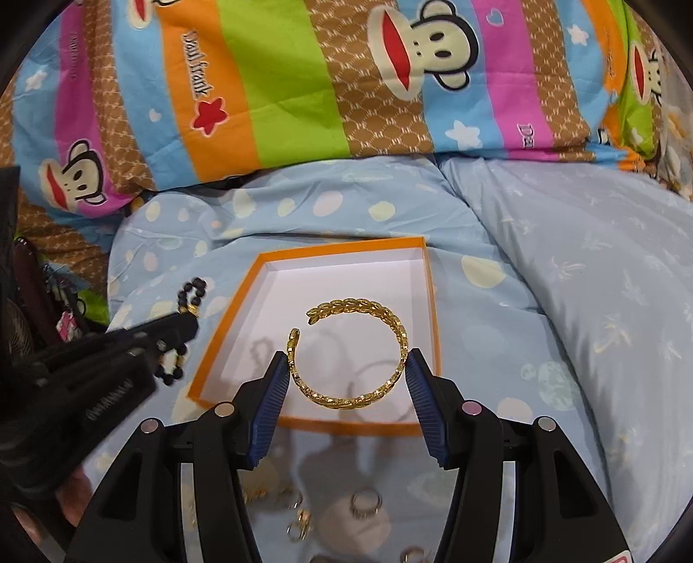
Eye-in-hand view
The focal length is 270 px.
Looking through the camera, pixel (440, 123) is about 15.0 inches away.
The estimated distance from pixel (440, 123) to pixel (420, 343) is 15.2 inches.
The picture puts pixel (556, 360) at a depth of 6.8 inches.
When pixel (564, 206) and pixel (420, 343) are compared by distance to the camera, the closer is pixel (420, 343).
